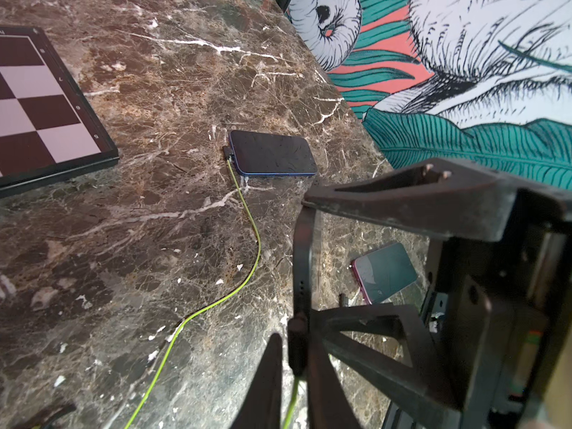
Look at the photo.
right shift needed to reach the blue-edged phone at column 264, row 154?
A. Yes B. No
B
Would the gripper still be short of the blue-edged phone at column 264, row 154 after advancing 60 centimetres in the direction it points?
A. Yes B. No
B
